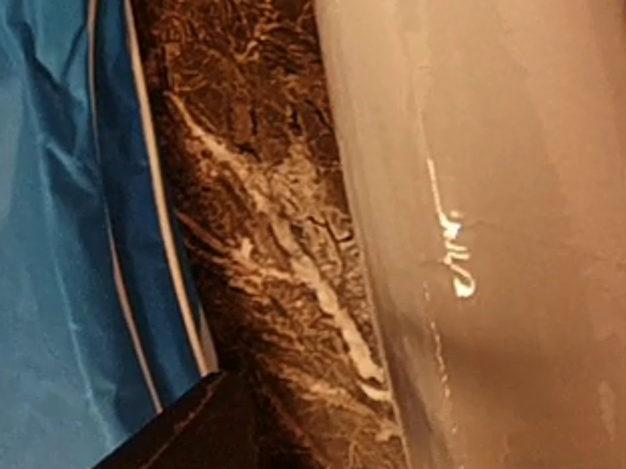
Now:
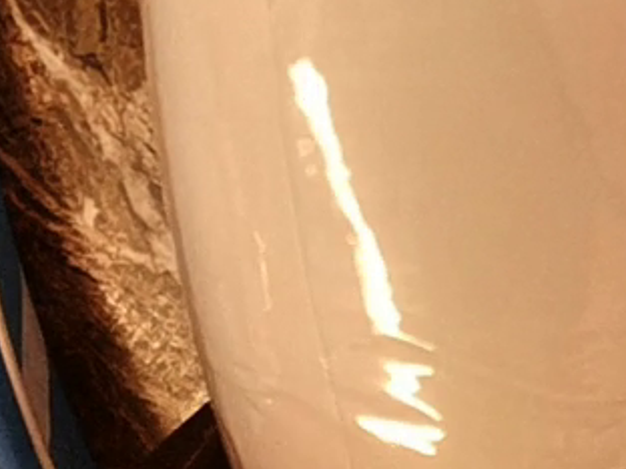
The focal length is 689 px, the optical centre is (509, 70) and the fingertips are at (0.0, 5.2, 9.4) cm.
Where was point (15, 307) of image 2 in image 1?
[196, 311]
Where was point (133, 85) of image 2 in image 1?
[277, 161]
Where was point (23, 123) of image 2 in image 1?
[194, 191]
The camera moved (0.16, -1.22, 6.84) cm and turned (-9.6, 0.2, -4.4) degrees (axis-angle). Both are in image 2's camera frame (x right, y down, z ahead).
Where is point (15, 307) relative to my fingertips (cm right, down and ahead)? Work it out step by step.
In image 1: (196, 311)
Lens distortion: too large to triangulate
Depth: about 9.0 cm
Right of the camera: about -8.3 cm
Down from the camera: about 4.0 cm
Offset = (right, down, depth) - fingertips = (-8.3, 4.0, 9.0) - (0.0, 5.2, 9.4) = (-8.3, -1.2, -0.4) cm
Would closing now pinch that exact spot? no
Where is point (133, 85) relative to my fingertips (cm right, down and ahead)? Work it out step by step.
In image 1: (277, 161)
Lens distortion: too large to triangulate
Depth: about 10.3 cm
Right of the camera: about -6.3 cm
Down from the camera: about 0.3 cm
Offset = (right, down, depth) - fingertips = (-6.3, 0.3, 10.3) - (0.0, 5.2, 9.4) = (-6.3, -4.9, 0.9) cm
Would closing now pinch that exact spot? no
